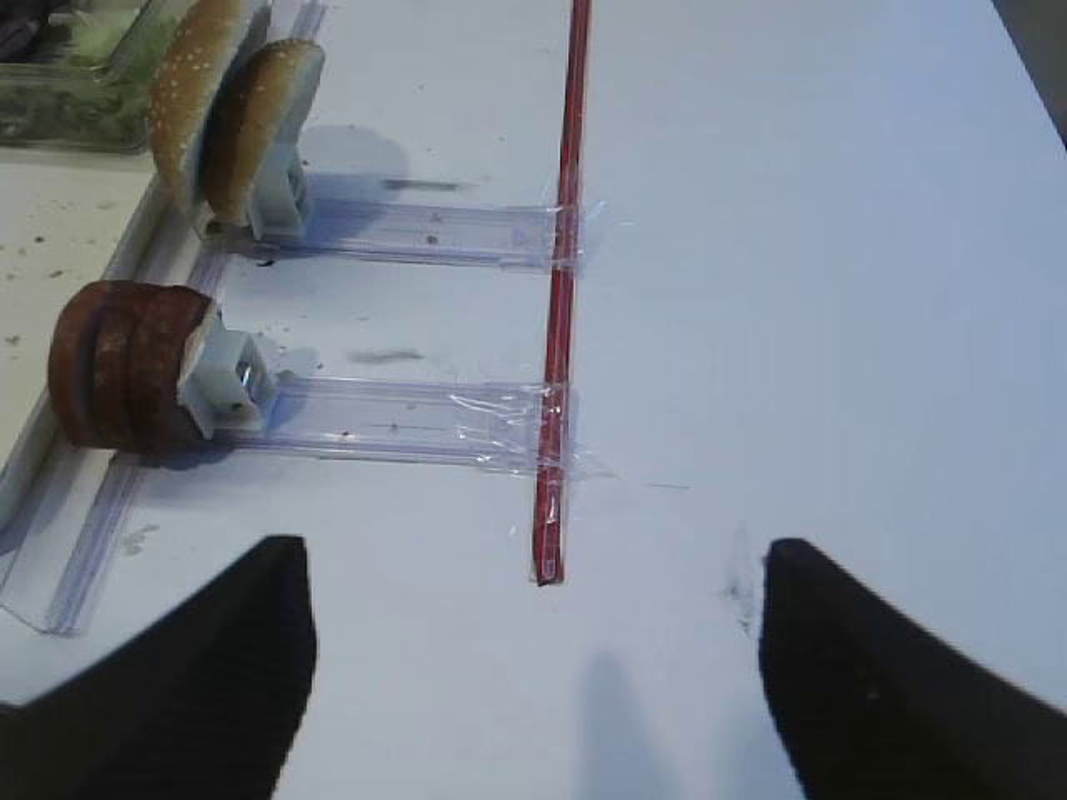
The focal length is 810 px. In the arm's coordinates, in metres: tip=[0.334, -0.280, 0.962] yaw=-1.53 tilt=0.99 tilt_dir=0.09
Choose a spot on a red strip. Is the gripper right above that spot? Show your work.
Red strip: at (561, 307)
Going straight down, the gripper lands at: (568, 785)
Offset right in the image: about 0.000 m
Offset up in the image: about 0.197 m
Image right, in the arm's axes = (cos(yaw), sin(yaw)) = (cos(-1.53), sin(-1.53)) = (0.041, -0.999)
Image up, in the arm's axes = (-sin(yaw), cos(yaw)) = (0.999, 0.041)
Move = offset right * image right + offset up * image up = 0.000 * (0.041, -0.999) + 0.197 * (0.999, 0.041) = (0.197, 0.008) m
Target = tip + move = (0.334, -0.280) + (0.197, 0.008) = (0.531, -0.272) m
Length of the move = sqrt(0.197^2 + 0.008^2) = 0.197 m
Lined up (within 0.02 m)? 0.197 >= 0.02, so no
